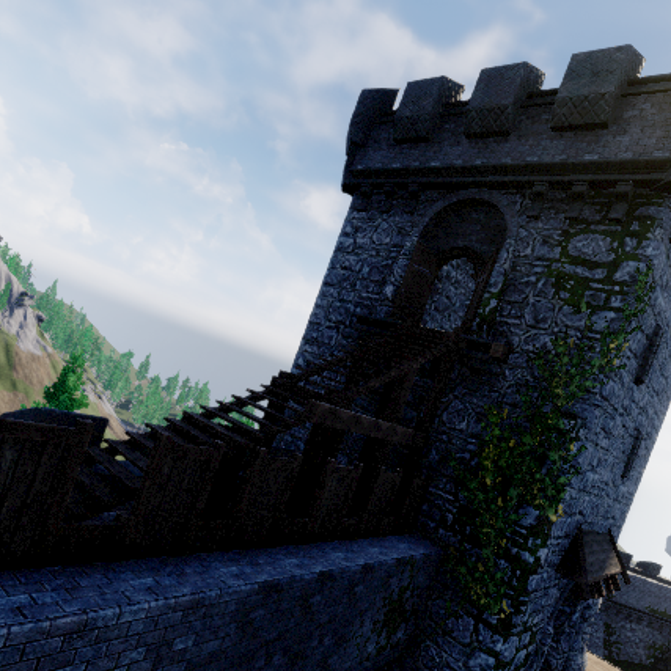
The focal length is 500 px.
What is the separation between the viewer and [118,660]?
502cm

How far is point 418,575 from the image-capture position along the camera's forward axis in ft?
38.0

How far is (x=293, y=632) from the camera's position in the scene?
25.3 ft

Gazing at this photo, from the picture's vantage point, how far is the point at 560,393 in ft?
40.4

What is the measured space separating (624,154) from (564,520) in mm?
8903

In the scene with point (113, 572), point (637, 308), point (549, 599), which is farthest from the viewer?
point (549, 599)

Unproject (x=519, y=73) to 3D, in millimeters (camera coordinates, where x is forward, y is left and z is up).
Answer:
(14844, -4924, 6916)

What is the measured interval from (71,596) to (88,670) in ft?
2.63

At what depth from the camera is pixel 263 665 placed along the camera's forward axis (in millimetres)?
7240

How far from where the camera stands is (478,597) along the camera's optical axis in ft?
38.7

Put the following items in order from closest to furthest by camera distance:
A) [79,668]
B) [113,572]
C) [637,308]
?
[79,668]
[113,572]
[637,308]

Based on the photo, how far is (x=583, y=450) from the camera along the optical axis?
11.6 metres

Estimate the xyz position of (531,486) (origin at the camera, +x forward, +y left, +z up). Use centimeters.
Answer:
(1198, -473, -370)

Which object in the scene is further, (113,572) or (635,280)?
(635,280)

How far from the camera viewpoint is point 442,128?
54.4 ft

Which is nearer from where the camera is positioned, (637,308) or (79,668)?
(79,668)

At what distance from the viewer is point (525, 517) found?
11.8m

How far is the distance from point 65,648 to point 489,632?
33.7 feet

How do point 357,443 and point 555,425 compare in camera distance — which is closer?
point 555,425

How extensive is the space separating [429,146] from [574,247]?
19.0 feet

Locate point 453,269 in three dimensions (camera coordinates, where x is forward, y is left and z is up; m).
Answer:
(21.39, -4.81, 2.53)

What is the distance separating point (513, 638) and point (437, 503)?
359 cm

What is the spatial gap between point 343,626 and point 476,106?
14.0 metres
